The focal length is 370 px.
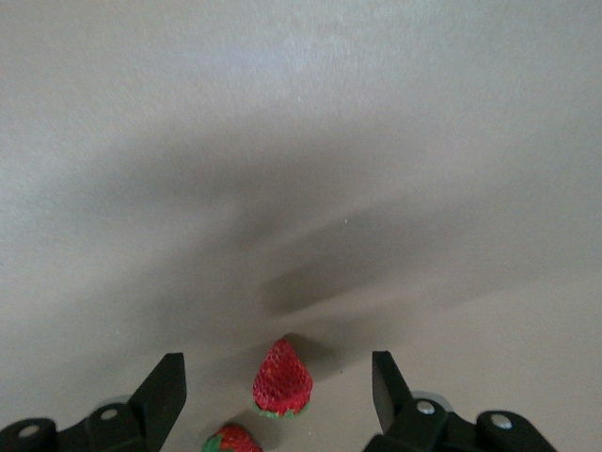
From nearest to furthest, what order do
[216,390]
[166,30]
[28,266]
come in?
[166,30]
[28,266]
[216,390]

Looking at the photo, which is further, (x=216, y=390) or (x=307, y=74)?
(x=216, y=390)

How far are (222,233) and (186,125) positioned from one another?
2.01 inches

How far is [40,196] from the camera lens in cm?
16.5

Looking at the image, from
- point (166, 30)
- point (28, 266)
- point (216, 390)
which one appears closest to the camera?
point (166, 30)

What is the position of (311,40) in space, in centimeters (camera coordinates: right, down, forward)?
(0.3, -7.6, 14.7)

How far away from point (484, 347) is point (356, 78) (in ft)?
0.52

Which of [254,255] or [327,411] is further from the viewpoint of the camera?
[327,411]

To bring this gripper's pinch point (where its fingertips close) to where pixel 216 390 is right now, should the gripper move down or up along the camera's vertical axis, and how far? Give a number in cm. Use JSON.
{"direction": "down", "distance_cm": 3.3}

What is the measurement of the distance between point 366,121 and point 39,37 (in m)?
0.14

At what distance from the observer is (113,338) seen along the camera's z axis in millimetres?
192

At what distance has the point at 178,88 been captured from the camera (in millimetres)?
151

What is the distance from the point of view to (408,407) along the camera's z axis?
4.26 inches

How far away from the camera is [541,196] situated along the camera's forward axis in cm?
17.2

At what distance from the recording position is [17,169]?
16.0cm

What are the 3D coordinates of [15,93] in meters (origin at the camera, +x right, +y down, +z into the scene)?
(-0.120, -0.056, 0.150)

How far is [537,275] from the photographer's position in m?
0.19

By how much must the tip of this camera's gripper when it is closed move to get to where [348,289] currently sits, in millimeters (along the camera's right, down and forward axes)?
(34, -28, 23)

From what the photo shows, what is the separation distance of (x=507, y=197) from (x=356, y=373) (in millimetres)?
122

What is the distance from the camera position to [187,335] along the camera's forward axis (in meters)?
0.19

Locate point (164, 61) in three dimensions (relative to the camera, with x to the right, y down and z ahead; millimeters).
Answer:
(-57, -68, 148)

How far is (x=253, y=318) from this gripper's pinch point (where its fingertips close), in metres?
0.03

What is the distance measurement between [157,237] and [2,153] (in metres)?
0.07

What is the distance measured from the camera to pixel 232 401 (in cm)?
20.9

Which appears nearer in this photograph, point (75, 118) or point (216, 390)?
point (75, 118)

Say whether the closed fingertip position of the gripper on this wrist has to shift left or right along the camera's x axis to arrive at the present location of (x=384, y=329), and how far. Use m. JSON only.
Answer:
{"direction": "right", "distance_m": 0.054}

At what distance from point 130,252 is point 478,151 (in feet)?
0.56
